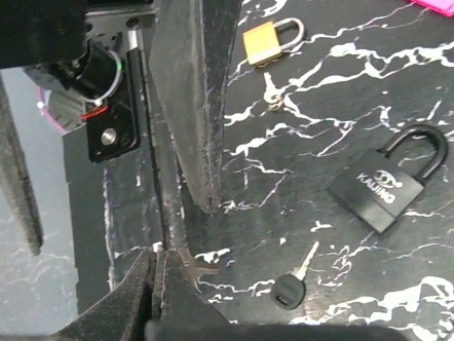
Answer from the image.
Suppose the fingers open to 8.5 centimetres. Is the black KAIJING padlock narrow enough to slip between them? -> yes
Holding the camera still, in which sideways direction must the black KAIJING padlock be moved to be centred in the image? -> left
Starting at the key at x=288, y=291 in the picture, would you move down or up to reach the black KAIJING padlock? -> up
Horizontal position check: is the key right or left of the black KAIJING padlock in the image? -> left
